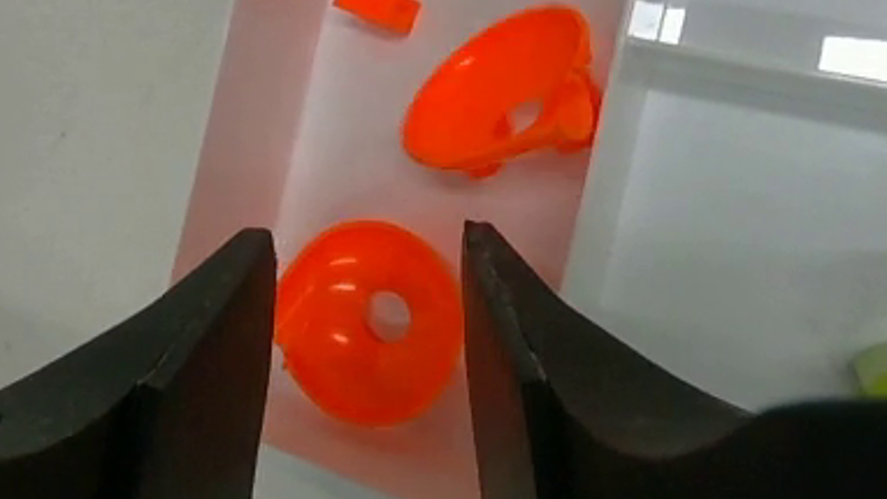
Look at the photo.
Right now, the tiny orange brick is 9 cm from the gripper tips.
